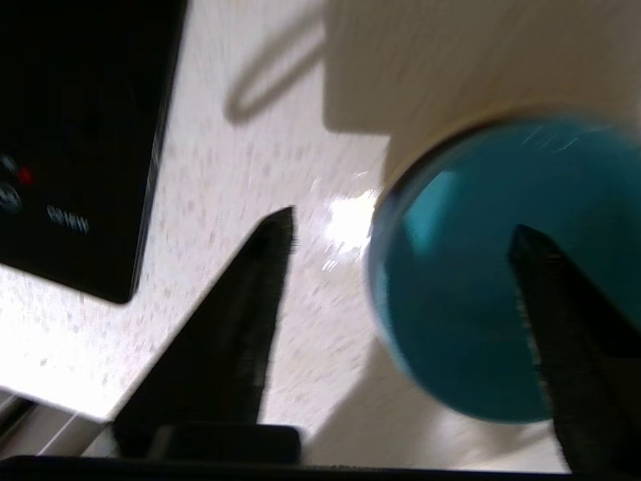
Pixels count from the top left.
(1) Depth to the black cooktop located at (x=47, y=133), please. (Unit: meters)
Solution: That's 0.224 m.
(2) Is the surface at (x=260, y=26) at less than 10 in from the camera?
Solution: Yes
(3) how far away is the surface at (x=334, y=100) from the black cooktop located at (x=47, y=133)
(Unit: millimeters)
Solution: It's about 142 mm.
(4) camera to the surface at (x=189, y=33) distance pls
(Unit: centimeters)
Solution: It's 20.2 cm away.
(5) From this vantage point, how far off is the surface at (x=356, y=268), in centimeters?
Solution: The depth is 23.2 cm.
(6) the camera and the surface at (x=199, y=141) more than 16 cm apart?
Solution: Yes
